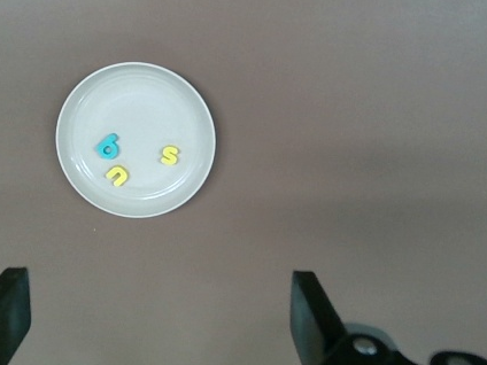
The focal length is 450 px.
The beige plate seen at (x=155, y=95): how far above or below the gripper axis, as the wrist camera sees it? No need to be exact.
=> 4 centimetres up
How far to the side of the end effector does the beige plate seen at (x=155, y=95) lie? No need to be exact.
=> 3 centimetres left
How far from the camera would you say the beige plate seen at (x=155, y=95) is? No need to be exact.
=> ~56 centimetres
